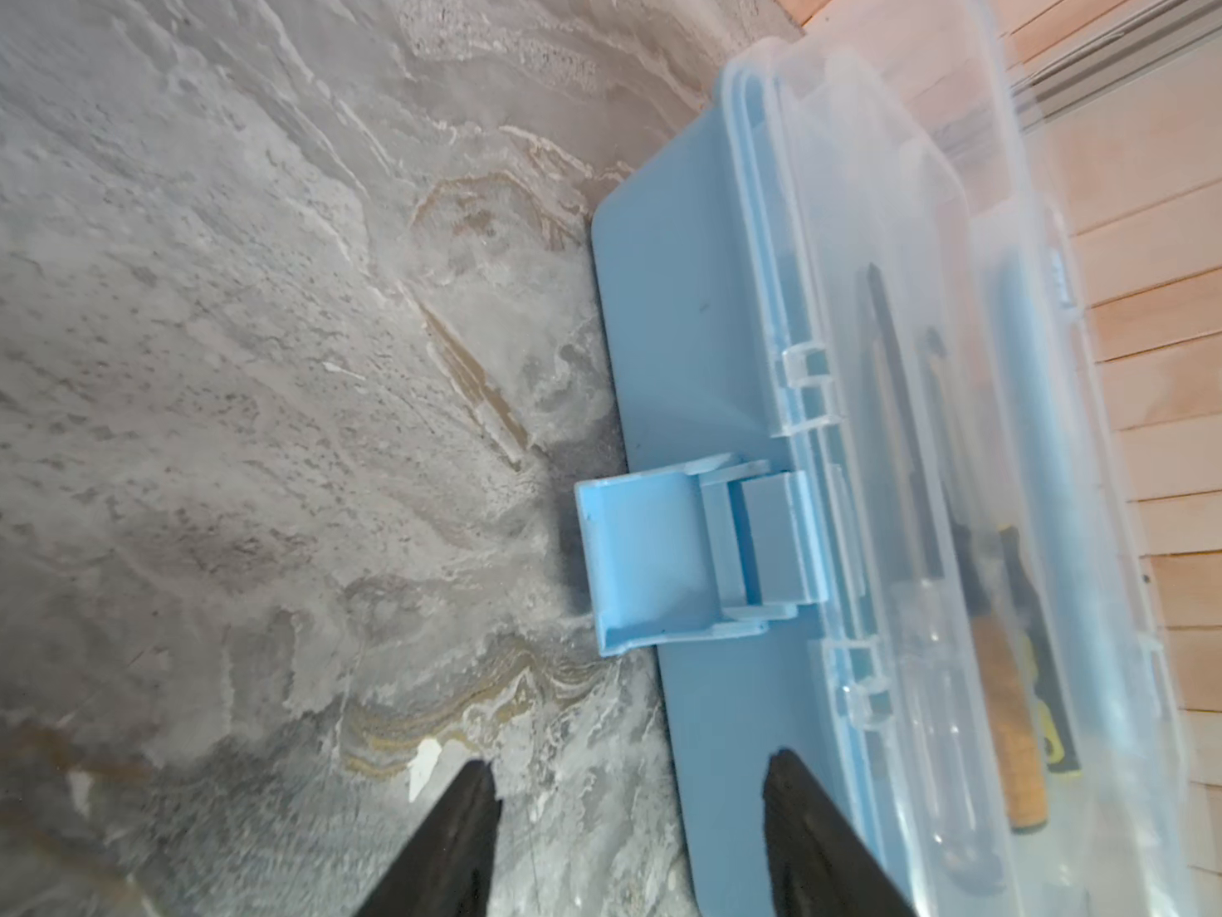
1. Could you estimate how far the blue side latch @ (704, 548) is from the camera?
Approx. 0.165 m.
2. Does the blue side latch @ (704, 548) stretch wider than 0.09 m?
No.
